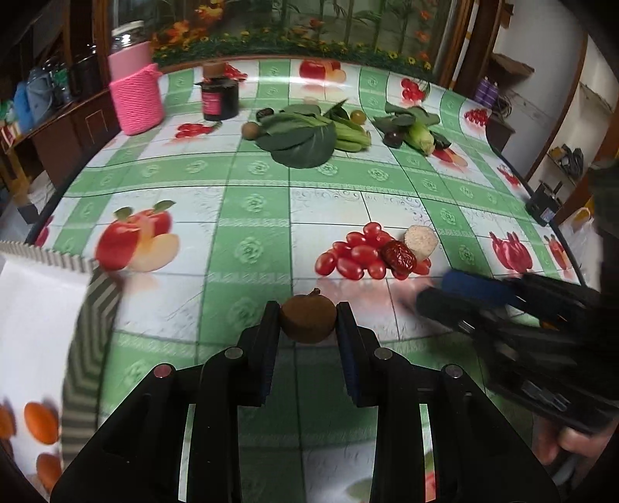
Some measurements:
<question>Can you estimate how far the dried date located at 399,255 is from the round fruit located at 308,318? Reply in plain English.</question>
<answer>The distance separating the round fruit located at 308,318 and the dried date located at 399,255 is roughly 9.2 cm.</answer>
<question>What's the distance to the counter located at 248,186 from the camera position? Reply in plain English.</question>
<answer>The camera sees the counter located at 248,186 at a depth of 20.8 cm.</answer>
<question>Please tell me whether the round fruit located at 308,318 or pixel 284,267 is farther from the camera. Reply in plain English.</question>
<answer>In terms of distance to the camera, between the round fruit located at 308,318 and pixel 284,267 the larger belongs to pixel 284,267.</answer>
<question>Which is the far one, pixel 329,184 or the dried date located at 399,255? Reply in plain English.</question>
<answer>When pixel 329,184 and the dried date located at 399,255 are compared by camera distance, the farther is pixel 329,184.</answer>
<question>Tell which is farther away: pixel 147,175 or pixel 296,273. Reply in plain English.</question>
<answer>Of pixel 147,175 and pixel 296,273, the one sitting further away is pixel 147,175.</answer>
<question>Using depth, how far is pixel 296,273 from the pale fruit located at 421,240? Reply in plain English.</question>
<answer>In the real scene, pixel 296,273 and the pale fruit located at 421,240 are separated by 9.8 cm, point to point.</answer>
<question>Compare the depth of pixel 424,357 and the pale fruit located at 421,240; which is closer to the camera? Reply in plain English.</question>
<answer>When pixel 424,357 and the pale fruit located at 421,240 are compared by distance to the camera, the closer is pixel 424,357.</answer>
